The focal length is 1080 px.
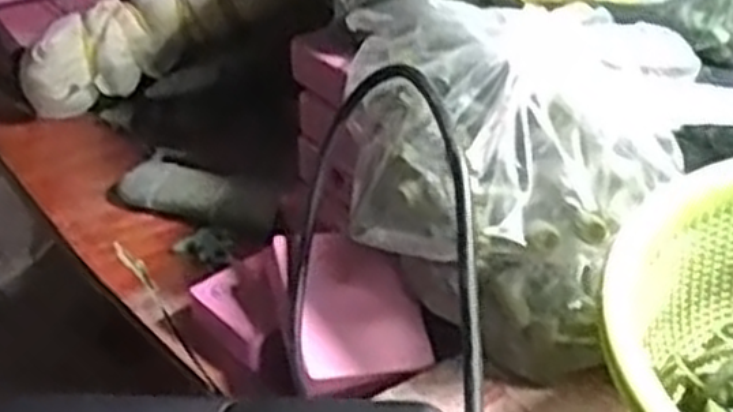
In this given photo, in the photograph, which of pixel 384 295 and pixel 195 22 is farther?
pixel 195 22

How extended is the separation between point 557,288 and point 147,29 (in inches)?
11.48

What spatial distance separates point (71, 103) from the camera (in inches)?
23.28

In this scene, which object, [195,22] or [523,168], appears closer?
[523,168]

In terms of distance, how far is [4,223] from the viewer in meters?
1.146

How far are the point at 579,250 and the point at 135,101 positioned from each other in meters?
0.291

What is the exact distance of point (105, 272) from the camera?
494 mm

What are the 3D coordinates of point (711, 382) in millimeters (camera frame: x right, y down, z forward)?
(115, 59, 358)

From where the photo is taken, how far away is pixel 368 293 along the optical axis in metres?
0.437

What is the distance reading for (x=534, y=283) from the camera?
1.318 ft

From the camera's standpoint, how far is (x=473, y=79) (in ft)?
1.320

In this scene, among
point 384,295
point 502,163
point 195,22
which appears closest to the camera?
point 502,163

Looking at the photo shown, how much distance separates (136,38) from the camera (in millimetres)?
585

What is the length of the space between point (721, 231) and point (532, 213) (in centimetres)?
7.0

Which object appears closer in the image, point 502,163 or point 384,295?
point 502,163

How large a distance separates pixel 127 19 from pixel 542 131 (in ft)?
0.899

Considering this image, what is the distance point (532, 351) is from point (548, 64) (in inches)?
4.27

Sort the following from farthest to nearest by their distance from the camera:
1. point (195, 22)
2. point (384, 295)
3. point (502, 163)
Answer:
point (195, 22) → point (384, 295) → point (502, 163)

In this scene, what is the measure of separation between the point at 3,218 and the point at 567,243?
0.868m

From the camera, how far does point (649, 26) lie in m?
0.454

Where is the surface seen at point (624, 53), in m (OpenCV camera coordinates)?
(0.103, -0.060, 0.436)

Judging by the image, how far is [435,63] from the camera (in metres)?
0.418

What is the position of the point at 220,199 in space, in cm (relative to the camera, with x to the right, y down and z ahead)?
(-7.0, -0.3, 52.0)
